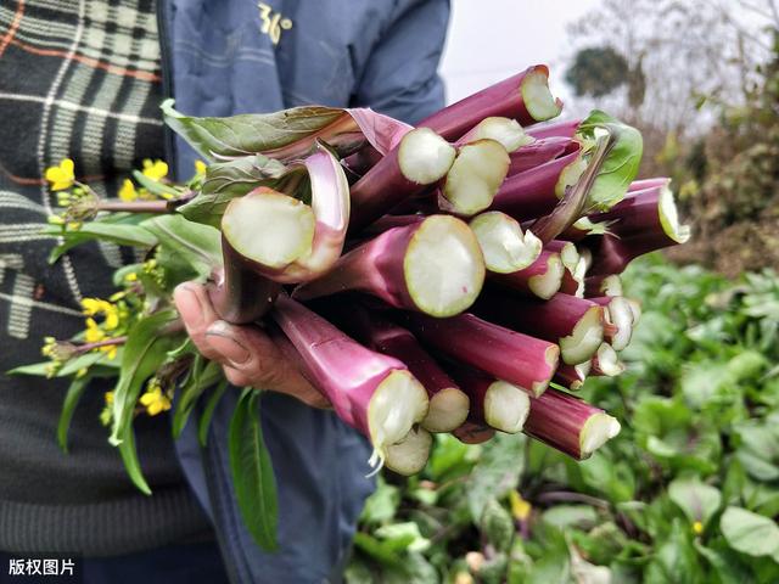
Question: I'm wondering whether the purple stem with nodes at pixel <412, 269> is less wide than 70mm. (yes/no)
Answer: Yes.

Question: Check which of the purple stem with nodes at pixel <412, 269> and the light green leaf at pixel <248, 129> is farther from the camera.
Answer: light green leaf

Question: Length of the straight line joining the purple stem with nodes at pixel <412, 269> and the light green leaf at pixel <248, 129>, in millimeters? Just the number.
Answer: 131

